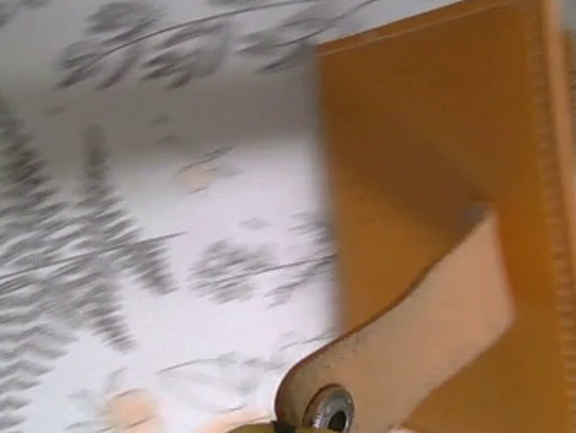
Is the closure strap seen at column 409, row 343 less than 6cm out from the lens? No.
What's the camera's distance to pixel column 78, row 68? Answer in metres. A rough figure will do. 0.18
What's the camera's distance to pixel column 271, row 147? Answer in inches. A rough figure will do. 8
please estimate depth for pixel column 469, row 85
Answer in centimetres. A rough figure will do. 14
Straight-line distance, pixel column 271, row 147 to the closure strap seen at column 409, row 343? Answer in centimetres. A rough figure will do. 9
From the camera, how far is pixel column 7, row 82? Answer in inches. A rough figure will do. 7
